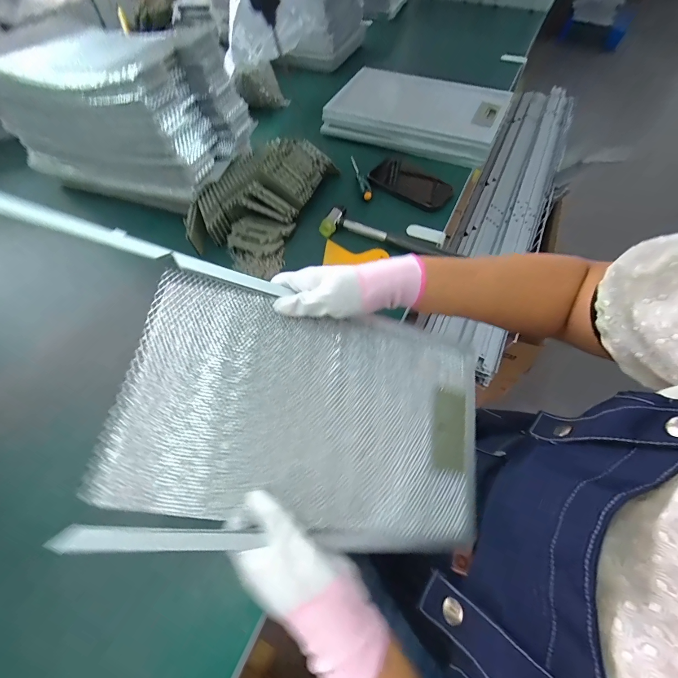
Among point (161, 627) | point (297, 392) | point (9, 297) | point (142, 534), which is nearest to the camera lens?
point (142, 534)

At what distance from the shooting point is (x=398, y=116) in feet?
3.11

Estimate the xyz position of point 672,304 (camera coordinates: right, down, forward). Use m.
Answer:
(0.249, -0.026, 0.258)

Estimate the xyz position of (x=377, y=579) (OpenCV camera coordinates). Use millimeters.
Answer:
(44, 270, 387)

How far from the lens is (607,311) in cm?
28.5

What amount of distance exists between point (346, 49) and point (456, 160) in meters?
0.49

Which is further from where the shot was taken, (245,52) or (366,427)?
(245,52)

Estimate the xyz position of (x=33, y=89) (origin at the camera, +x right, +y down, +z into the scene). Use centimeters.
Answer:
(-44.6, -36.4, 50.3)

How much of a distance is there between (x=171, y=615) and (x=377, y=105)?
1159 millimetres

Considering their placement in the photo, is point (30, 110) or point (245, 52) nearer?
point (30, 110)

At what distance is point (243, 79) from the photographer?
733mm

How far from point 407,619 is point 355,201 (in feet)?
2.08

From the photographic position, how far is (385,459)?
13.13 inches

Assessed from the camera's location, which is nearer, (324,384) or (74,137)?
(324,384)

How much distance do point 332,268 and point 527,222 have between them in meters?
0.67

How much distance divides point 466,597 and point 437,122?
999 mm

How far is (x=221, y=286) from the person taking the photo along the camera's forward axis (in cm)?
33.4

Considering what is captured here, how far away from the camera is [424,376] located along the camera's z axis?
37.0cm

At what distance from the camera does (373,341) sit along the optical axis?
0.36 meters

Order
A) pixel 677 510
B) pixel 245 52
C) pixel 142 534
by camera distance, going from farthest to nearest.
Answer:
1. pixel 245 52
2. pixel 142 534
3. pixel 677 510

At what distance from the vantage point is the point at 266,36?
72.3cm

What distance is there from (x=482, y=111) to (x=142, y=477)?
2.637ft

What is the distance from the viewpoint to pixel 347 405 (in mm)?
340
